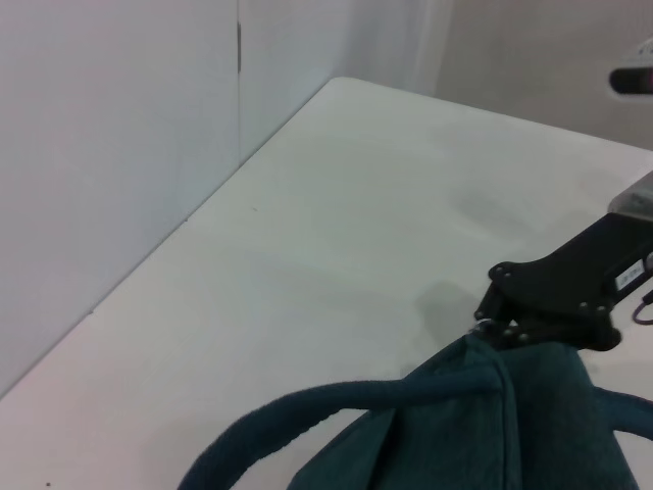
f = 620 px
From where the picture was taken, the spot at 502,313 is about 40.2 cm away.
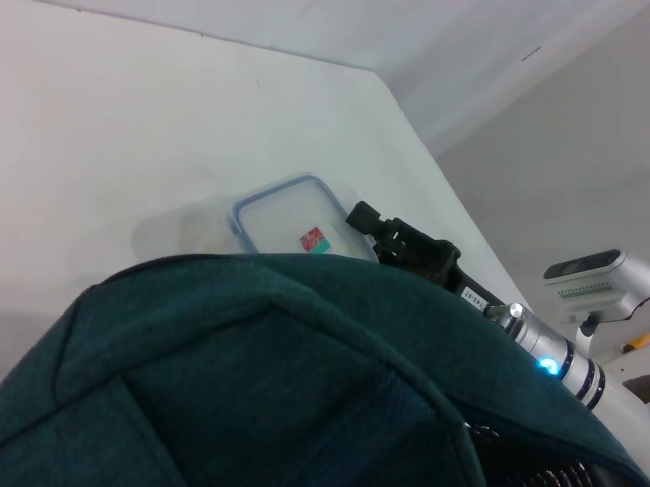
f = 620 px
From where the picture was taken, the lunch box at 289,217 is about 51.5 cm away.
